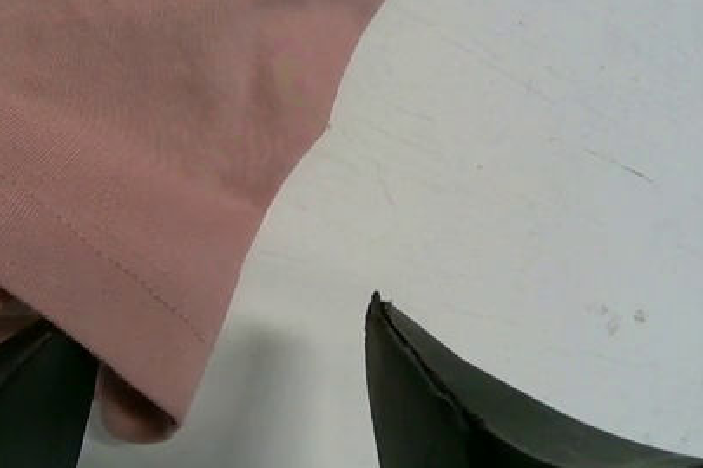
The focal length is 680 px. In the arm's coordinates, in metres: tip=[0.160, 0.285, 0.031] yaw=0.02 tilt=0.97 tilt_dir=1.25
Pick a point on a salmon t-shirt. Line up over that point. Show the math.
Salmon t-shirt: at (26, 58)
Where the gripper would land: (207, 311)
Gap right in the image ≈ -0.042 m
Gap up in the image ≈ 0.054 m
Image right, in the arm's axes = (cos(yaw), sin(yaw)) = (cos(0.02), sin(0.02)) = (1.000, 0.020)
Image up, in the arm's axes = (-sin(yaw), cos(yaw)) = (-0.020, 1.000)
Move = gap right × image right + gap up × image up = -0.042 × (1.000, 0.020) + 0.054 × (-0.020, 1.000) = (-0.043, 0.053) m
Target = tip + move = (0.160, 0.285) + (-0.043, 0.053) = (0.117, 0.338) m
Length of the move = √((-0.043)² + 0.053²) = 0.068 m
Lined up already (within 0.02 m)? 0.068 ≥ 0.02, so no
